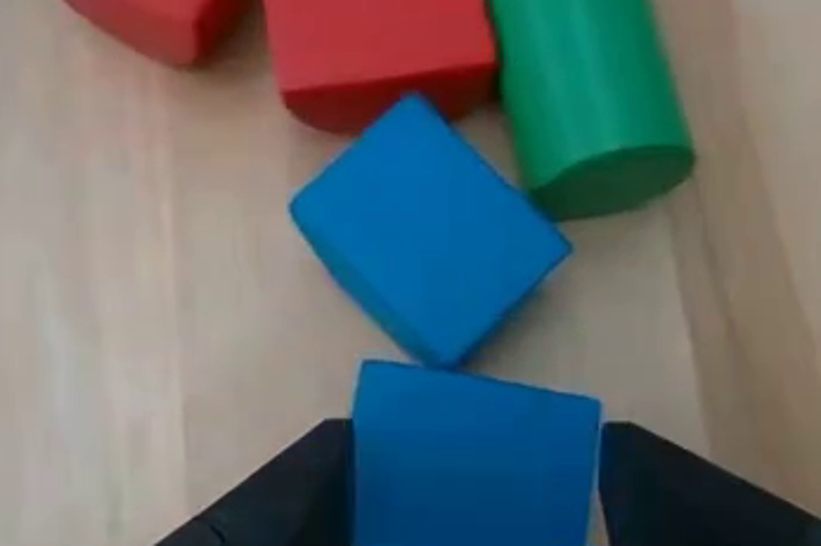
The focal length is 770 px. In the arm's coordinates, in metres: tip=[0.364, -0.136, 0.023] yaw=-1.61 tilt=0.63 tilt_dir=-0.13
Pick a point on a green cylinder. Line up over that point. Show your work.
Green cylinder: pixel (583, 46)
Spot straight below the gripper: (472, 469)
Gap right in the picture ≈ 0.017 m
Gap up in the picture ≈ 0.067 m
Picture right, in the arm's axes = (cos(yaw), sin(yaw)) = (cos(-1.61), sin(-1.61)) = (-0.039, -0.999)
Picture up, in the arm's axes = (-sin(yaw), cos(yaw)) = (0.999, -0.039)
Move = gap right · picture right + gap up · picture up = 0.017 · (-0.039, -0.999) + 0.067 · (0.999, -0.039) = (0.066, -0.020) m
Goal = tip + move = (0.364, -0.136) + (0.066, -0.020) = (0.430, -0.156) m
Length of the move = √(0.066² + (-0.020)²) = 0.069 m
Lined up before the move (within 0.02 m)? 0.069 ≥ 0.02, so no
